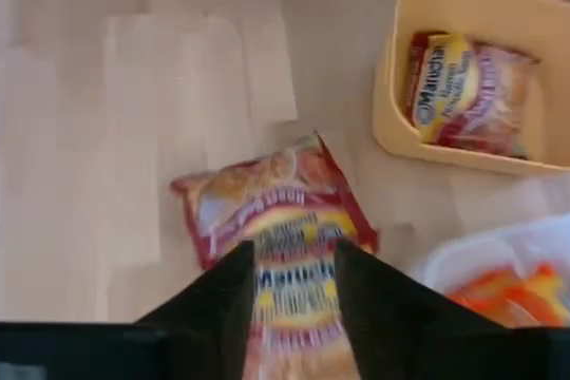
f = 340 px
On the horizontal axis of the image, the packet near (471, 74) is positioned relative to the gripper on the right.
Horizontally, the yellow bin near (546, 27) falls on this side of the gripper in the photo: right
